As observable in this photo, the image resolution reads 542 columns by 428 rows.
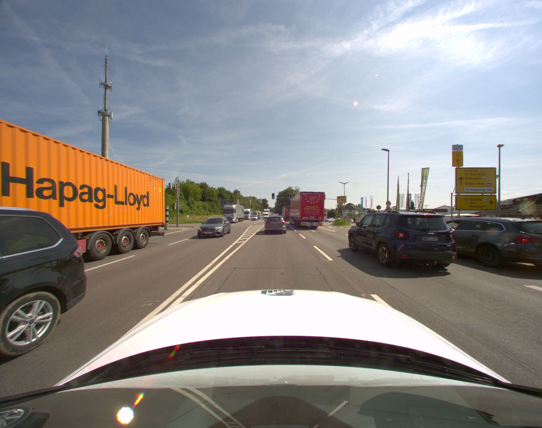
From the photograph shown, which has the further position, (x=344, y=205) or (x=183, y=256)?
(x=344, y=205)

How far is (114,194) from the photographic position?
8690 millimetres

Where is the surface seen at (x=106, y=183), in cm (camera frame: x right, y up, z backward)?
(-674, 114, -810)

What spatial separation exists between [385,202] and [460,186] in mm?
10443

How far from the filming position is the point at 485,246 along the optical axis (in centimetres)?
616

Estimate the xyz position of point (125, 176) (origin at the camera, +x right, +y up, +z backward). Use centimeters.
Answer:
(-684, 164, -932)

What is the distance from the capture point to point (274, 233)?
653 inches

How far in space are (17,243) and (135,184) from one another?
8509mm

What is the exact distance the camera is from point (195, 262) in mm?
6806

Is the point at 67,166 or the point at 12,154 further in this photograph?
the point at 67,166

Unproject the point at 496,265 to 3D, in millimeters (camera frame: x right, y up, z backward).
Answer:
(6408, -1515, -5864)

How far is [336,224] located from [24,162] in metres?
32.0

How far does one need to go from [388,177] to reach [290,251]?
61.0ft

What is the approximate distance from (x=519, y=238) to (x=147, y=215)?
47.6ft

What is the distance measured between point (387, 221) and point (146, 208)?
11.4 m

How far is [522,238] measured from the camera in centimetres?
533

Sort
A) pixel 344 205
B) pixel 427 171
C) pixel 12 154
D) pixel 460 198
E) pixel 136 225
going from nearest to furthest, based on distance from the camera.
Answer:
pixel 12 154 < pixel 136 225 < pixel 460 198 < pixel 427 171 < pixel 344 205

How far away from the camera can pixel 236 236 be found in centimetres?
1493

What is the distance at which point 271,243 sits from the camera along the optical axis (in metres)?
10.8

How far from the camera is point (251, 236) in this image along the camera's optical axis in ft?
46.9

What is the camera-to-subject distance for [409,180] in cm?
3333

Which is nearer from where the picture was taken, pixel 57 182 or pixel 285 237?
pixel 57 182

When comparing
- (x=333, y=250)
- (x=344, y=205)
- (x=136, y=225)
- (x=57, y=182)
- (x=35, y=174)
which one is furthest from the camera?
(x=344, y=205)
